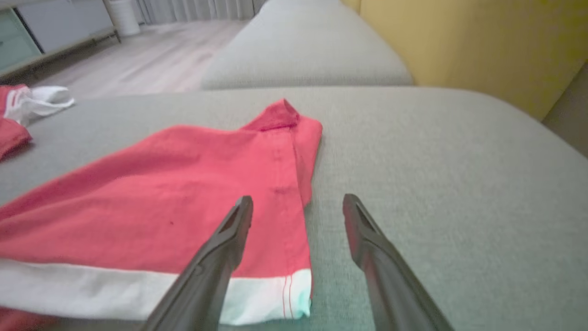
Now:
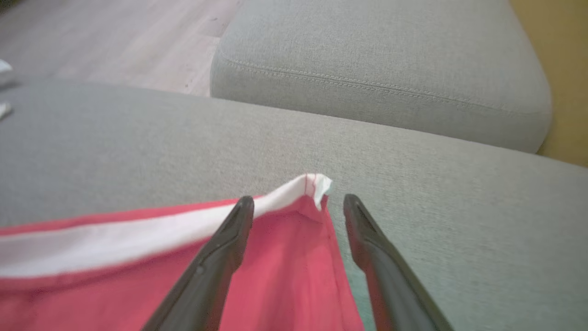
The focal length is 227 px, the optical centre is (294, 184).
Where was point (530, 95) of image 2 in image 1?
[391, 69]
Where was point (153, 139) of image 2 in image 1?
[177, 97]
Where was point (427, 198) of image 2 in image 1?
[324, 94]
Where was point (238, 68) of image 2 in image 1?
[217, 84]
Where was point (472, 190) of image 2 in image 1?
[347, 91]
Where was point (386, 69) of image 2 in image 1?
[306, 69]
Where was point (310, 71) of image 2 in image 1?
[262, 78]
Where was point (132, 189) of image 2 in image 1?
[172, 109]
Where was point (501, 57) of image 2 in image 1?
[372, 56]
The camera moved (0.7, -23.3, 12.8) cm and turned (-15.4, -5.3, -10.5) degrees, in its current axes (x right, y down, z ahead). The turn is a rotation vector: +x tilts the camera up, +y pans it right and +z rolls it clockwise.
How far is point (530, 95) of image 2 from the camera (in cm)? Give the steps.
Same point in image 1: (391, 69)
Lens distortion: too large to triangulate
Depth ≈ 30.5 cm
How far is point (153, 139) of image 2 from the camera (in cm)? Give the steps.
Same point in image 1: (177, 97)
Lens distortion: small
Without the rotation = (177, 97) rotated by (15.4, 5.3, 10.5) degrees = (211, 1)
Disparity in y = 1 − 139 = -138 px
Pixels from centre = 1 − 184 = -183 px
Depth = (focal length × move down − pixels from centre × move ahead) / disparity = (227 × (-23.3) − (-183) × 12.8) / (-138) = (-5289.1 − (-2342.4)) / (-138) = -2946.7 / (-138) = 21.4 cm
